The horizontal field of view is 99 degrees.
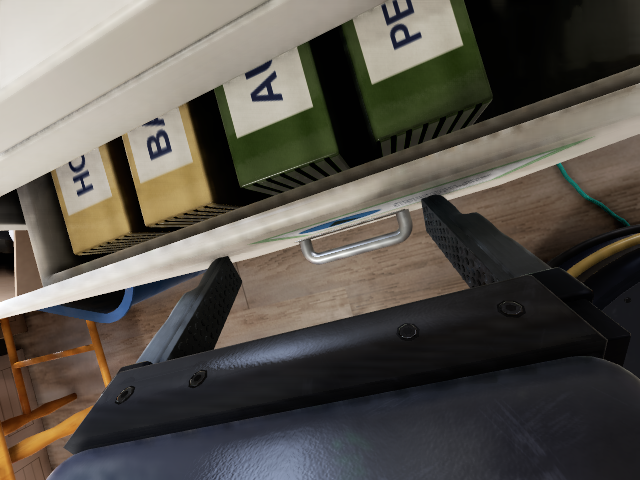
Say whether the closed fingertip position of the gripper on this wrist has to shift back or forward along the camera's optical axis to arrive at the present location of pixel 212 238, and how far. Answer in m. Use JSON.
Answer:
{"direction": "back", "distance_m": 0.054}

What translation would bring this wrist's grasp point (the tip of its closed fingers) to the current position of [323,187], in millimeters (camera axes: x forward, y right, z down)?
(-44, -1, -23)

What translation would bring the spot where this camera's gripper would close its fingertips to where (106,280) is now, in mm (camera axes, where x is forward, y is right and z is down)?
(-38, -94, 15)

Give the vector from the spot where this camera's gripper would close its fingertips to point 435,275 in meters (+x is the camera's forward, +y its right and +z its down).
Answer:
(0.572, 0.303, 0.092)

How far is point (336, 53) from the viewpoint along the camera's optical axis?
1.141ft

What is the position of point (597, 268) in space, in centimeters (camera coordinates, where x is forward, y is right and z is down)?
(48.1, 48.6, 5.0)

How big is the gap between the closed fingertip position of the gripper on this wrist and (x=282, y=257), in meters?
0.693

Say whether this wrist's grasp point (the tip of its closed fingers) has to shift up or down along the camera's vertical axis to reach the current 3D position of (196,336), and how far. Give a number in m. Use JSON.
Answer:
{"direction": "down", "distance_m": 0.038}

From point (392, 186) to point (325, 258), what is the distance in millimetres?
181

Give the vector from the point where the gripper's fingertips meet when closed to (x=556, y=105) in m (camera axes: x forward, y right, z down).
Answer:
(-0.066, 0.075, -0.046)

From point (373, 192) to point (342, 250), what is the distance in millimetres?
173

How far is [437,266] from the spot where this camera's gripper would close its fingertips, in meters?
0.650

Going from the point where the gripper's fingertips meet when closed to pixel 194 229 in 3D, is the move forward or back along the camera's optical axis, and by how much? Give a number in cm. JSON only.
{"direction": "back", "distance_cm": 2.7}

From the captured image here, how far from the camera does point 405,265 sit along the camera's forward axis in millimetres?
746

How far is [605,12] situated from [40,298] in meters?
0.288

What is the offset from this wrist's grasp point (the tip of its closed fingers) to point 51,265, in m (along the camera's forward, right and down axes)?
(0.002, -0.157, 0.013)

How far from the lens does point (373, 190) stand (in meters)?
0.086

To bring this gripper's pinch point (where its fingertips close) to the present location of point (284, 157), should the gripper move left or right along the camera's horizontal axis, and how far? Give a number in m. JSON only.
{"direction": "left", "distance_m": 0.019}

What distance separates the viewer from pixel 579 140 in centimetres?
9.0

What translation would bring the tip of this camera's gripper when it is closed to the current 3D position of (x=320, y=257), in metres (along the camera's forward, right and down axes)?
(0.107, -0.002, 0.015)
